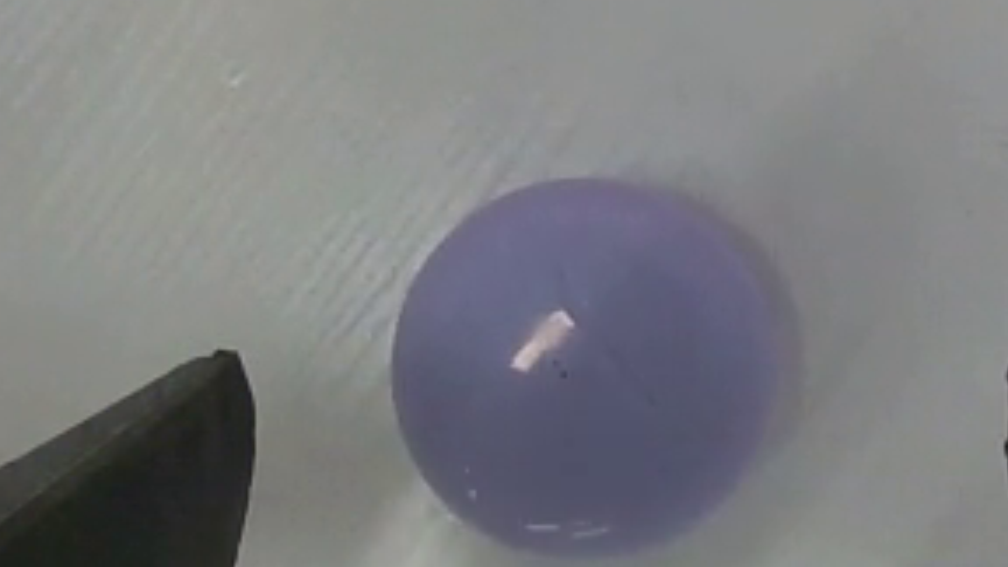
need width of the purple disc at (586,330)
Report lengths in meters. It measures about 0.054m.
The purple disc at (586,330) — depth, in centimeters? Roughly 18.6cm.
